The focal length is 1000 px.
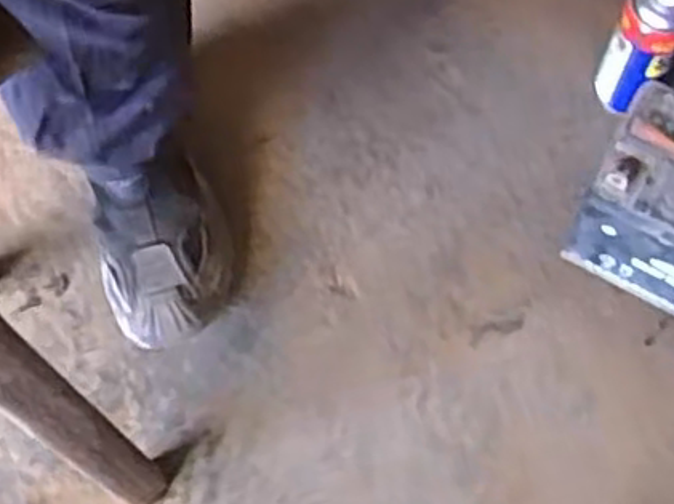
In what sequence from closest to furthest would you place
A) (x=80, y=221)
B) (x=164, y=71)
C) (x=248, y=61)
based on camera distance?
(x=164, y=71)
(x=80, y=221)
(x=248, y=61)

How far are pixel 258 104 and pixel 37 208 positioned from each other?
0.766 feet

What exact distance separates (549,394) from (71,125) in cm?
47.3

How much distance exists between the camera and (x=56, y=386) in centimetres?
66.3

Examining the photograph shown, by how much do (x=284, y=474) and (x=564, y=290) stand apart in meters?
0.305

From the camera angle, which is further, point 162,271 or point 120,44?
point 162,271

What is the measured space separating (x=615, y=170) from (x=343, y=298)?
0.910 feet

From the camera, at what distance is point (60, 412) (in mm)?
671

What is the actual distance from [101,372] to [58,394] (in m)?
0.254

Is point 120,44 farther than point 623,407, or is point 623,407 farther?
point 623,407

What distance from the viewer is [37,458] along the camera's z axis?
0.883m

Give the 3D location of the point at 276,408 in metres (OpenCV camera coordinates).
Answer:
(-0.052, 0.136, 0.898)

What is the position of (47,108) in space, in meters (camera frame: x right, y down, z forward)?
(-0.227, -0.114, 0.804)

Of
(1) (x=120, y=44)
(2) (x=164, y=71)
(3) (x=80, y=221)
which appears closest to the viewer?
(1) (x=120, y=44)

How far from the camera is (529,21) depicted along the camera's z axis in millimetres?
1060

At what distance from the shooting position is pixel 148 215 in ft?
2.926

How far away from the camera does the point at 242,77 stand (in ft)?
3.427

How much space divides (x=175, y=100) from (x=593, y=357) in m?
0.441

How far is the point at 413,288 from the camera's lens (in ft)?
3.143

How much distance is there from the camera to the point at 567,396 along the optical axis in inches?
35.28

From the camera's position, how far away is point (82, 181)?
3.226ft

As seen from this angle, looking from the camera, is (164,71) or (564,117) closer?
(164,71)

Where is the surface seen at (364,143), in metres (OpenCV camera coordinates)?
(0.027, -0.107, 0.982)
